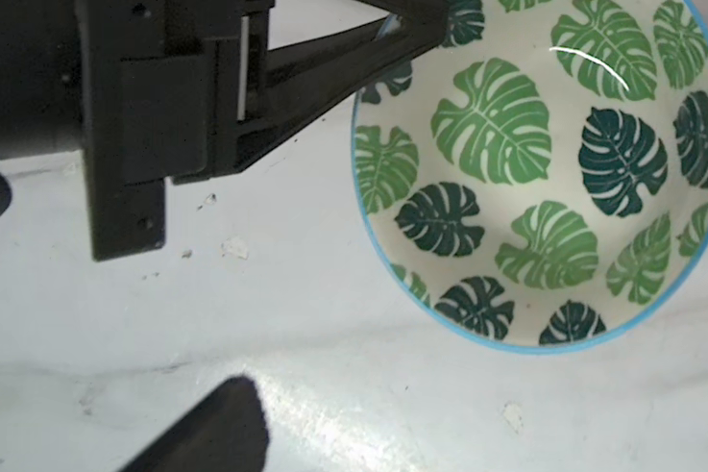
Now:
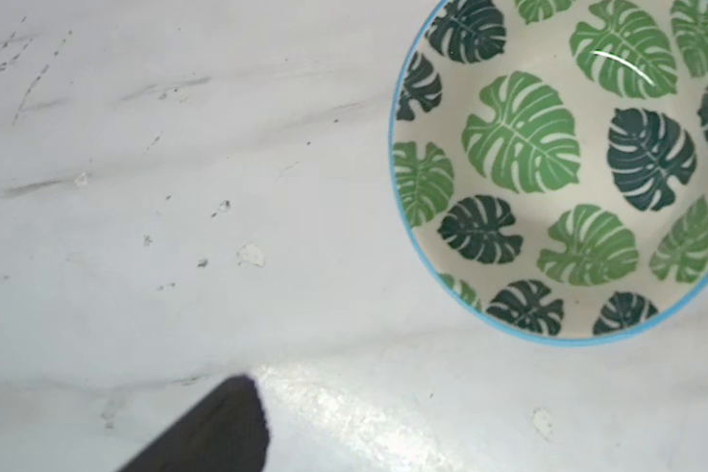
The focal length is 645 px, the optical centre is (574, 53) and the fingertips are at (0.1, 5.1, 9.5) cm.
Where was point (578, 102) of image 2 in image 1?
[554, 96]
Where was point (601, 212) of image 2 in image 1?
[567, 212]
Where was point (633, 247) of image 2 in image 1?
[594, 252]
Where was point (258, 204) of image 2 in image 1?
[245, 198]
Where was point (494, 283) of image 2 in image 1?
[447, 277]
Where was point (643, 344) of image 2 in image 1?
[613, 341]
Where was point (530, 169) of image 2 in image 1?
[499, 159]
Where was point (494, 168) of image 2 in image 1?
[462, 155]
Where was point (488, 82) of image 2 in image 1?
[463, 67]
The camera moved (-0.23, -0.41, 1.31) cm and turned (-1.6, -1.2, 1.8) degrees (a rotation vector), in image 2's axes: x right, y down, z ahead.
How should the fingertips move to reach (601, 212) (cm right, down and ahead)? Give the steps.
In image 1: (567, 212)
Lens distortion: small
With the camera's turn undone = (567, 212) rotated by (1.6, 1.2, -1.8) degrees = (585, 193)
Parallax in y = 193 − 212 = -19 px
Pixels from centre = 193 − 53 = 140 px
Depth = (focal length × move down − pixels from centre × move ahead) ÷ parallax = (645 × (-0.41) − 140 × 1.31) ÷ (-19) = (-264.45 − 183.4) ÷ (-19) = -447.85 ÷ (-19) = 23.6 cm
Right of the camera ≈ 1.0 cm
Down from the camera ≈ 5.4 cm
Offset = (right, down, depth) − fingertips = (1.0, 5.4, 23.6) − (0.1, 5.1, 9.5) = (0.9, 0.3, 14.1) cm
Would closing now pinch that exact spot? no
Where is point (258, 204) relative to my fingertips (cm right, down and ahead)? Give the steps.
In image 1: (245, 198)
Lens distortion: small
With the camera's turn undone = (245, 198) rotated by (1.6, 1.2, -1.8) degrees = (268, 188)
Parallax in y = 188 − 204 = -16 px
Pixels from centre = 188 − 53 = 135 px
Depth = (focal length × move down − pixels from centre × move ahead) ÷ parallax = (645 × (-0.41) − 135 × 1.31) ÷ (-16) = (-264.45 − 176.85) ÷ (-16) = -441.3 ÷ (-16) = 27.6 cm
Right of the camera ≈ -13.5 cm
Down from the camera ≈ 6.0 cm
Offset = (right, down, depth) − fingertips = (-13.5, 6.0, 27.6) − (0.1, 5.1, 9.5) = (-13.6, 0.9, 18.1) cm
Would closing now pinch that exact spot? no
